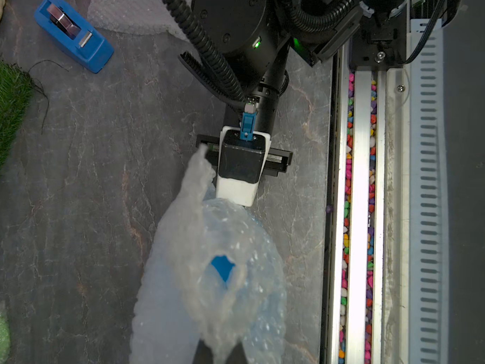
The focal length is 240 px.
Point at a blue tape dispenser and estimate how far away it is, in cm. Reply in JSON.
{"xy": [78, 39], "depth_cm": 36.8}
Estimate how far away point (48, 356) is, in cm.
35.0
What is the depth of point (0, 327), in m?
0.350
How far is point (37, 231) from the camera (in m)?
0.379
